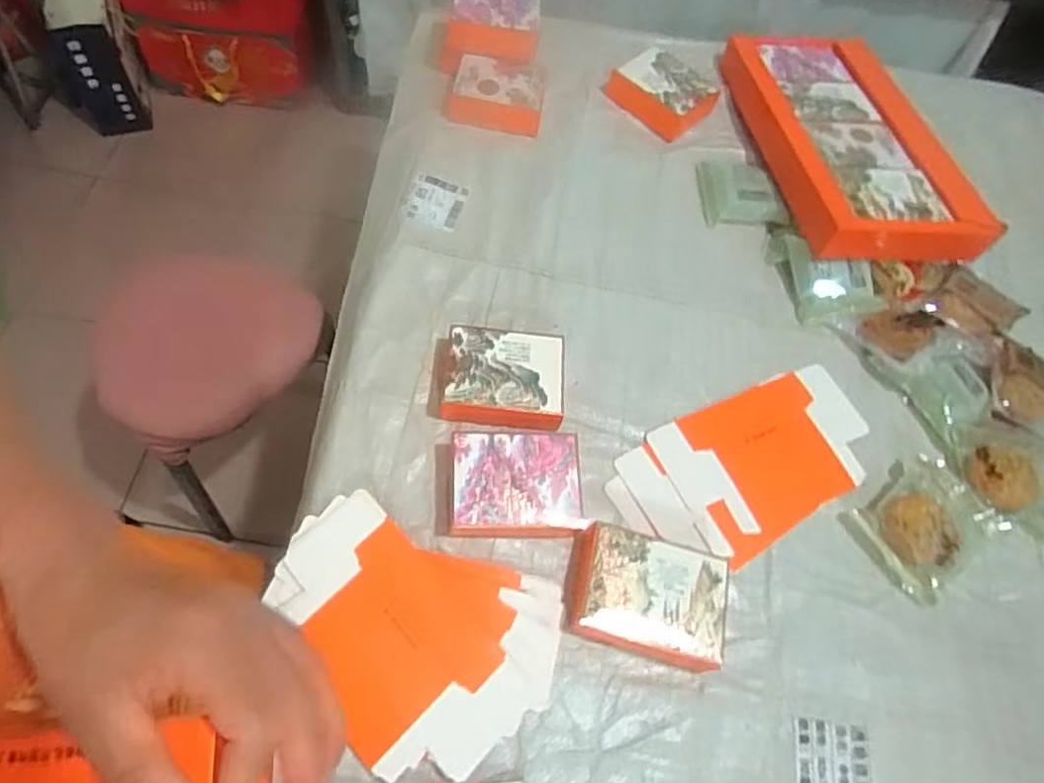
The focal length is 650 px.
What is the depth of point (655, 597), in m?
0.59
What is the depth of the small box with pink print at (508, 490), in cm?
66.6
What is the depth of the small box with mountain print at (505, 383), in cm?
72.4
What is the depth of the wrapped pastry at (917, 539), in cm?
67.9
